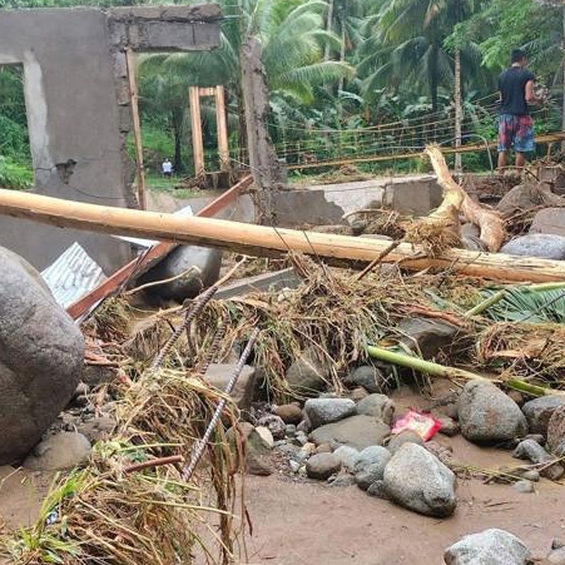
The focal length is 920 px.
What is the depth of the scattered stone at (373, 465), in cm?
458.0
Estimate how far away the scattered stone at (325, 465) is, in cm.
468.4
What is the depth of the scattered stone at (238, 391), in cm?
522.3
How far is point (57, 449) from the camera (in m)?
4.732
